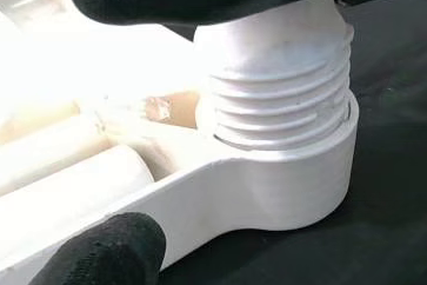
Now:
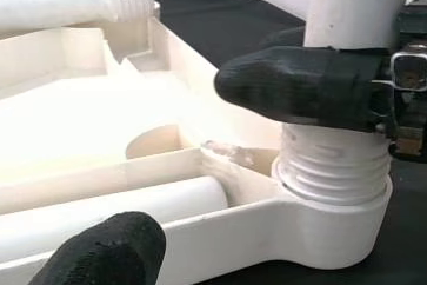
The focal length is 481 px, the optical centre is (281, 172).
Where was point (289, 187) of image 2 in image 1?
[224, 139]
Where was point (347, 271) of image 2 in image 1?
[321, 222]
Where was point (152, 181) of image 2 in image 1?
[46, 168]
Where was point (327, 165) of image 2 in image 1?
[267, 101]
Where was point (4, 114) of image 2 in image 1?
out of view
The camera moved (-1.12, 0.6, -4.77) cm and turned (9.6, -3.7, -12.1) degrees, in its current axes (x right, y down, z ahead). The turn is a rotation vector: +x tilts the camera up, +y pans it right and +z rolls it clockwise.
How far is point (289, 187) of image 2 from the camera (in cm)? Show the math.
Match in image 1: (224, 139)
Lens distortion: small
Corrected for the turn = (224, 139) rotated by (-9.6, 3.7, 12.1) degrees = (255, 211)
Parallax in x = 255 - 289 = -34 px
Pixels from centre = 255 - 281 = -26 px
Depth = (focal length × move right - pixels from centre × move ahead) / parallax = (481 × (-1.12) - (-26) × (-4.77)) / (-34) = (-538.72 - 124.02) / (-34) = -662.74 / (-34) = 19.5 cm
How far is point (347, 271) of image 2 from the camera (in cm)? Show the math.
Match in image 1: (321, 222)
Lens distortion: small
Corrected for the turn = (321, 222) rotated by (-9.6, 3.7, 12.1) degrees = (334, 317)
Parallax in y = 317 - 271 = 46 px
Pixels from centre = 317 - 172 = 145 px
Depth = (focal length × move down - pixels from centre × move ahead) / parallax = (481 × 0.6 - 145 × (-4.77)) / 46 = (288.6 - (-691.65)) / 46 = 980.25 / 46 = 21.3 cm
